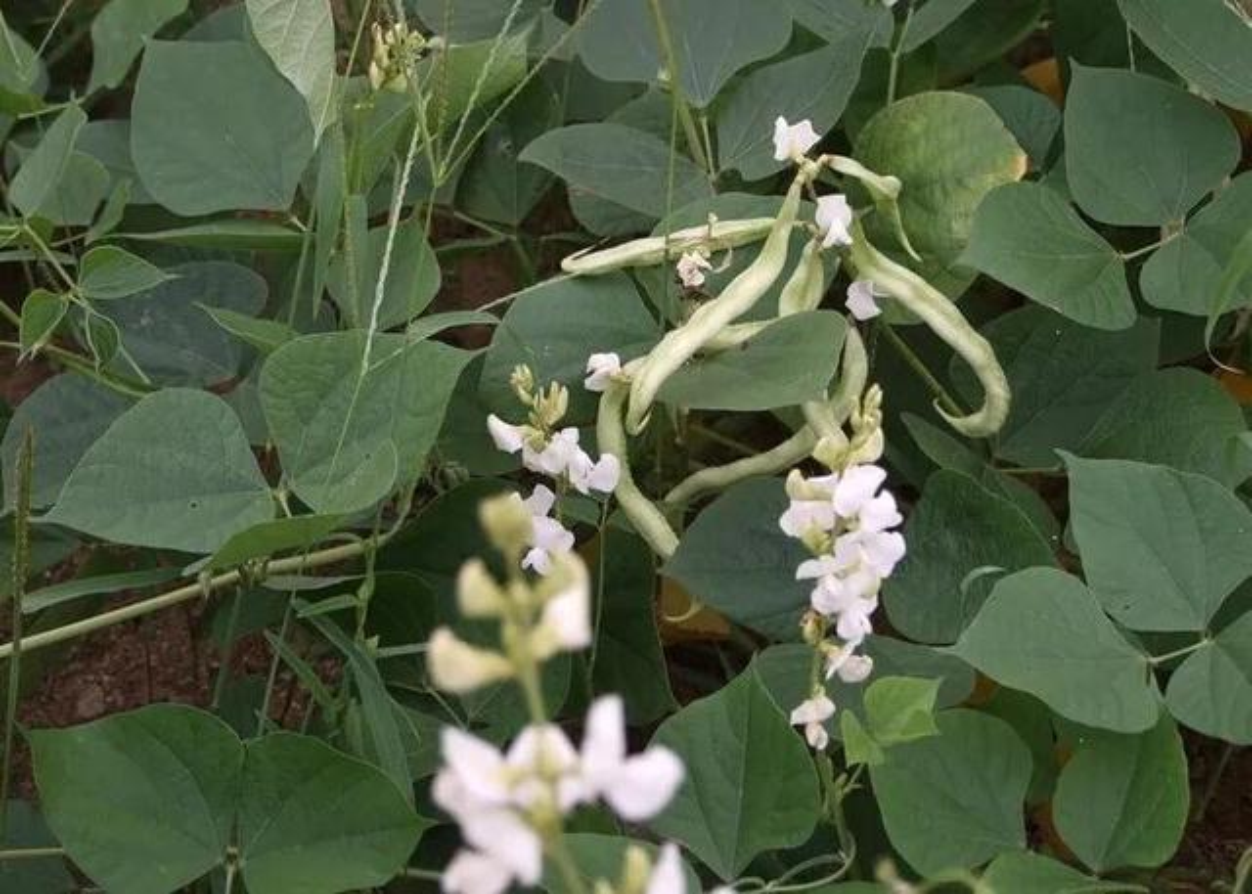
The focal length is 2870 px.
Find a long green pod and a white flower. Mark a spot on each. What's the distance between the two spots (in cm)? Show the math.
Long green pod: pixel (715, 313), depth ≈ 99.1 cm
White flower: pixel (623, 771), depth ≈ 58.7 cm
Gap across the image ≈ 11.7 cm
Depth gap = 99.1 − 58.7 = 40.4 cm
Total distance = √(gap across the image² + depth gap²) = √(11.7² + 40.4²) = 42.1 cm
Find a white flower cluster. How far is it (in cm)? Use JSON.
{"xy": [842, 556], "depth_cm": 86.2}
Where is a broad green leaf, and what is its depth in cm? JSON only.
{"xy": [167, 476], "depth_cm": 96.7}
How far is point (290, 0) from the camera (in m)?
1.090
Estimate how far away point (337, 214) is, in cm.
101.2
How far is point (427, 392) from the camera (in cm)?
96.3
